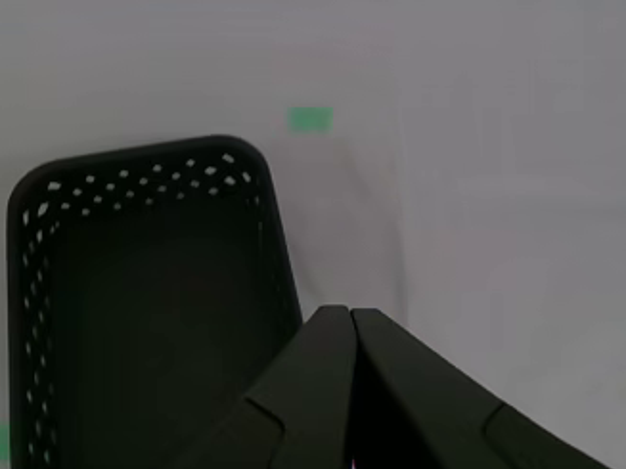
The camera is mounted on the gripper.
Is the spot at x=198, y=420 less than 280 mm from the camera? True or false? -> False
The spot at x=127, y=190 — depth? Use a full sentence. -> The spot at x=127, y=190 is at a depth of 411 mm.
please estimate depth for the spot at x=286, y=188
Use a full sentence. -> The range from the camera to the spot at x=286, y=188 is 444 mm.
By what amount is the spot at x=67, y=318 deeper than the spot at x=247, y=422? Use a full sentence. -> The offset in depth of the spot at x=67, y=318 relative to the spot at x=247, y=422 is 334 mm.
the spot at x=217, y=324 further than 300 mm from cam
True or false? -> True
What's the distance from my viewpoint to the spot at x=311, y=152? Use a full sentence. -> The depth at the spot at x=311, y=152 is 456 mm.
